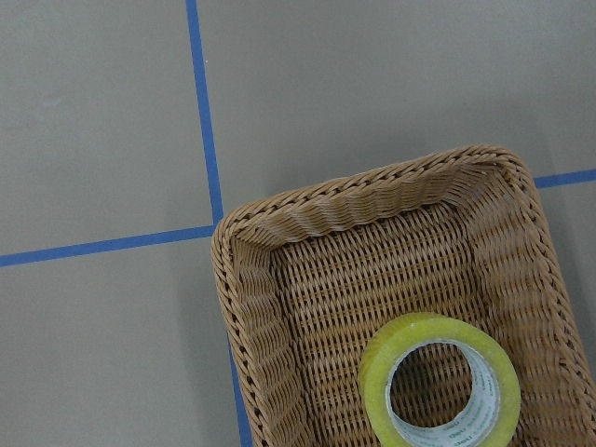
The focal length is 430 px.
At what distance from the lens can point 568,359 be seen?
1.015ft

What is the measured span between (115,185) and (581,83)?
1.439ft

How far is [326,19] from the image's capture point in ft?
1.334

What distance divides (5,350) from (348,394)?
308mm

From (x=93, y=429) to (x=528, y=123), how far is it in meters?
0.475

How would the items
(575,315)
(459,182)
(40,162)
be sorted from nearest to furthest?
(459,182), (575,315), (40,162)

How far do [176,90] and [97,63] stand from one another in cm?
8.1

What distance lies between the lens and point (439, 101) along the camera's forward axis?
39.7 cm

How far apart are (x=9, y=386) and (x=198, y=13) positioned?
0.383m

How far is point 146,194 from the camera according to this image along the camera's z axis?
15.63 inches

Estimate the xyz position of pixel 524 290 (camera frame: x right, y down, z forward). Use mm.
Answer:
(173, 50, 330)

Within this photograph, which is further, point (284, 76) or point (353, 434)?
point (284, 76)

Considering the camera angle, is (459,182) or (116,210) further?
(116,210)

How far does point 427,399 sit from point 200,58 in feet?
1.200

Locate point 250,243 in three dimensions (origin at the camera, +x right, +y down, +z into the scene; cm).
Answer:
(-3.8, 1.5, 34.5)

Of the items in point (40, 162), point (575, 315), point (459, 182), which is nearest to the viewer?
point (459, 182)

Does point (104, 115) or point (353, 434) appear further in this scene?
point (104, 115)

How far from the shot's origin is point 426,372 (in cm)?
36.0

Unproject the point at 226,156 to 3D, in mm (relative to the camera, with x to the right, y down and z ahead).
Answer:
(-66, -63, 398)

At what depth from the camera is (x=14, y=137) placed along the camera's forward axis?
0.405 m

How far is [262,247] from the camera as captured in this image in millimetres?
357

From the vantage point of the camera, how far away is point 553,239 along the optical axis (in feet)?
1.251

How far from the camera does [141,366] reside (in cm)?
38.2
